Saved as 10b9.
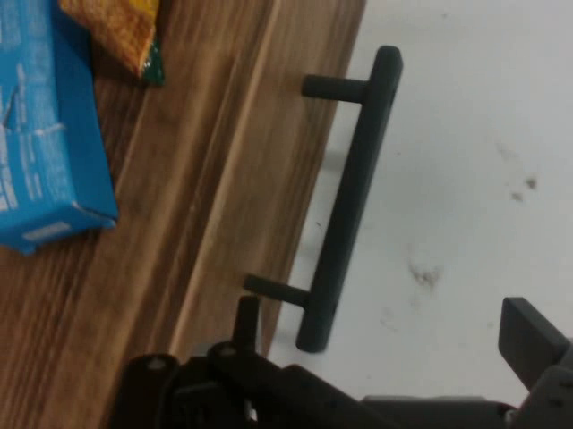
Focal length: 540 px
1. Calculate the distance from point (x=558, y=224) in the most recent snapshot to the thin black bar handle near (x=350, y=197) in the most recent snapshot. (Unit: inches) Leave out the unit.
5.1
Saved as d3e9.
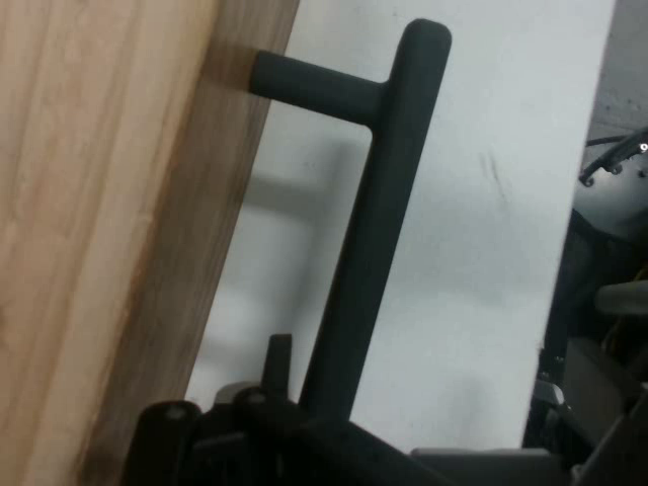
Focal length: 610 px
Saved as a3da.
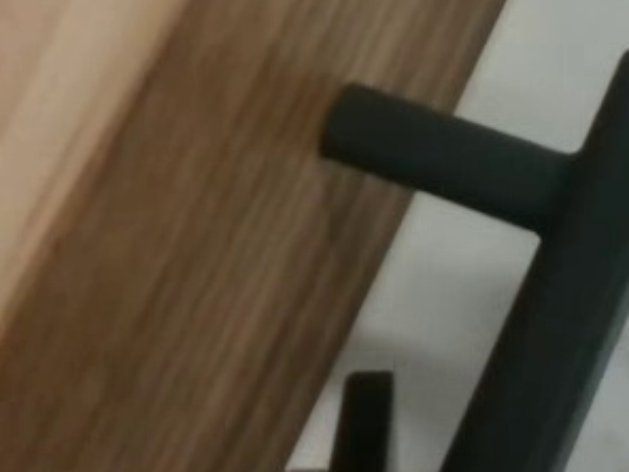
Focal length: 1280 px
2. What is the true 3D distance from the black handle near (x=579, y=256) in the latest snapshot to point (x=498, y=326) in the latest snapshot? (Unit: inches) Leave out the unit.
3.6
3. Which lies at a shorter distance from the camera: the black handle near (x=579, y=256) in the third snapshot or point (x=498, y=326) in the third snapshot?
black handle near (x=579, y=256) in the third snapshot
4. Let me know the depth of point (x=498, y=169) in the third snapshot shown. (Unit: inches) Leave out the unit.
7.4
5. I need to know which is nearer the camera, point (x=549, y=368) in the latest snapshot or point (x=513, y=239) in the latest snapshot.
point (x=549, y=368) in the latest snapshot
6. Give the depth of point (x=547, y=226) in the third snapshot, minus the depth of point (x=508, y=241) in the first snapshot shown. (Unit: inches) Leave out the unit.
-6.1
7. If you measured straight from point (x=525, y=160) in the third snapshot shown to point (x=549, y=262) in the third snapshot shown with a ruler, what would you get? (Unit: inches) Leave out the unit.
0.8
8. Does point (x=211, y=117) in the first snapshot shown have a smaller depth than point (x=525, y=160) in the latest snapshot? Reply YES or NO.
NO
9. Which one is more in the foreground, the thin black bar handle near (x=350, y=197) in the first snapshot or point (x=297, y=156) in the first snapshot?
thin black bar handle near (x=350, y=197) in the first snapshot
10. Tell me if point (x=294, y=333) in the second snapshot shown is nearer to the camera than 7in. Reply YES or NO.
NO
